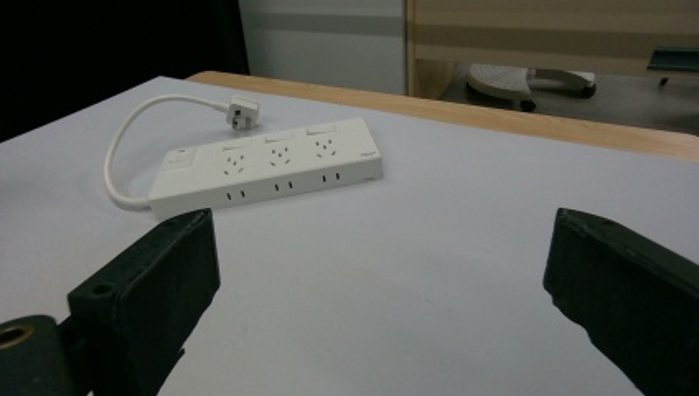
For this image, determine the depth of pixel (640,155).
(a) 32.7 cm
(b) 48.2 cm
(a) 32.7 cm
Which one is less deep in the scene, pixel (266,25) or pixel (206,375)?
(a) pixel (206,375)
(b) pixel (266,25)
(a) pixel (206,375)
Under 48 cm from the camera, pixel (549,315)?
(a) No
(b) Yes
(b) Yes
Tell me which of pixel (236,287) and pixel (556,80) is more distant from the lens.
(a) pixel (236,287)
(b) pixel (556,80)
(b) pixel (556,80)
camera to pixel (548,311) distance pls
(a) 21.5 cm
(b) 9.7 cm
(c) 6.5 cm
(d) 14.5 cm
(a) 21.5 cm
